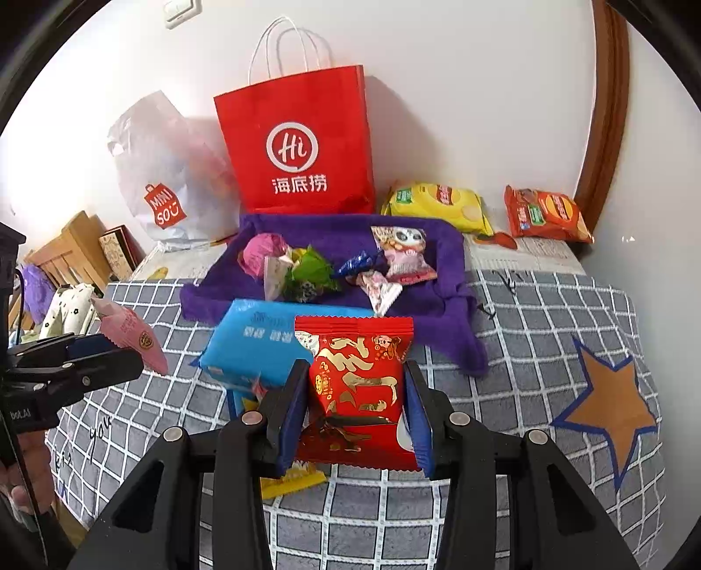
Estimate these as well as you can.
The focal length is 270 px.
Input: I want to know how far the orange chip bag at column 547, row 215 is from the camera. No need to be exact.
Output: About 39 cm.
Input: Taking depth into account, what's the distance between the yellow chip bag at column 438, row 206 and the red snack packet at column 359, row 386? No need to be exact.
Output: About 39 cm.
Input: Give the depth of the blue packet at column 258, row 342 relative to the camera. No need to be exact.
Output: About 23 cm.
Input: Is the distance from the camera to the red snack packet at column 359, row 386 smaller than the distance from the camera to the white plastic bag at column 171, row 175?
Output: Yes.
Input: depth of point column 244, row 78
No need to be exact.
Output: About 33 cm.
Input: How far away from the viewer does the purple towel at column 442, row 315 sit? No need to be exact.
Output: About 26 cm.
